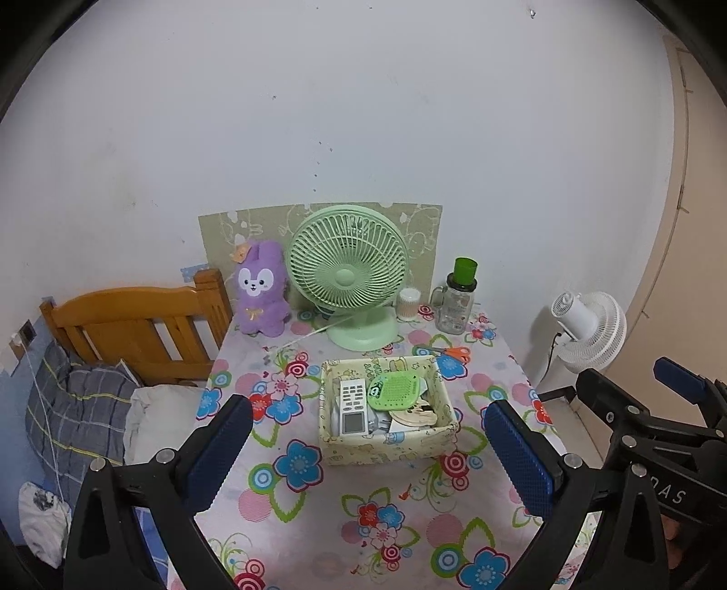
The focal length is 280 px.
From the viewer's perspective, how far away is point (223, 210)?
56.0cm

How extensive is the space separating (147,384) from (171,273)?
20.74 inches

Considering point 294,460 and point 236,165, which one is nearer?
point 294,460

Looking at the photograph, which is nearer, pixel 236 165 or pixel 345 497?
pixel 345 497

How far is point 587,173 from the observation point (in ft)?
1.84

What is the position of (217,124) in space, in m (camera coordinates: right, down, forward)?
(-0.325, -0.420, 0.433)

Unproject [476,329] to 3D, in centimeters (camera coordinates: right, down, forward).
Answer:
(28.5, 3.2, 69.1)

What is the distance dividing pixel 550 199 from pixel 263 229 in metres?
0.78

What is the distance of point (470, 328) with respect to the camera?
27.34 inches

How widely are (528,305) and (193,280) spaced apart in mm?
1046

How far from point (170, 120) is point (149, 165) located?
4.91 inches

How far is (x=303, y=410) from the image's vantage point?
0.49 metres

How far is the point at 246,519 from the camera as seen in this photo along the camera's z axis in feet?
1.02

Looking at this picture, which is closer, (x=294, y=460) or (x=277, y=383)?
(x=294, y=460)

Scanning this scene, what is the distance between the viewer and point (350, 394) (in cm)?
45.2

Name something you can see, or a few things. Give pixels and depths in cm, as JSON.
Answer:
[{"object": "white remote", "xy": [352, 406], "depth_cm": 43.1}, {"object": "green desk fan", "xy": [350, 272], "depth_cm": 45.5}, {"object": "table", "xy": [317, 521], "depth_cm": 32.6}, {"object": "green cap", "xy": [465, 271], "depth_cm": 57.6}, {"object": "patterned storage box", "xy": [386, 446], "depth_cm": 36.1}, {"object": "purple plush rabbit", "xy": [261, 290], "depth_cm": 59.9}]

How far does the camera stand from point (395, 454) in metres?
0.38

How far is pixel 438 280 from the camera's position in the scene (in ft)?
2.46
